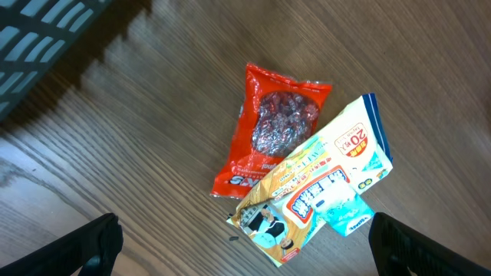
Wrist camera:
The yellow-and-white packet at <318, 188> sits 0.216 m from the gripper's fingertips.
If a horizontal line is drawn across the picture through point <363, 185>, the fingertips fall below it.
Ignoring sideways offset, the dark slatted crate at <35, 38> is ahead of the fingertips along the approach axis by 0.116 m.
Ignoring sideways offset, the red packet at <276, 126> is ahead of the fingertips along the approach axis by 0.183 m.
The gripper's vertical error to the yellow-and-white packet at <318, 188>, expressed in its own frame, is 0.108 m down.
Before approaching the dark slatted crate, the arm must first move 0.148 m left and 0.059 m up.
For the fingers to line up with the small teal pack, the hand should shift 0.127 m right.
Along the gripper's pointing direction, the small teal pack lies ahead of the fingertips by 0.160 m.
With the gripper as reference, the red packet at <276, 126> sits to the right.
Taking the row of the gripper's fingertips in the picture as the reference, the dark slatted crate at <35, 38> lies above it.
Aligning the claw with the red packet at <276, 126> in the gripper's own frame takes 0.034 m right and 0.038 m down.
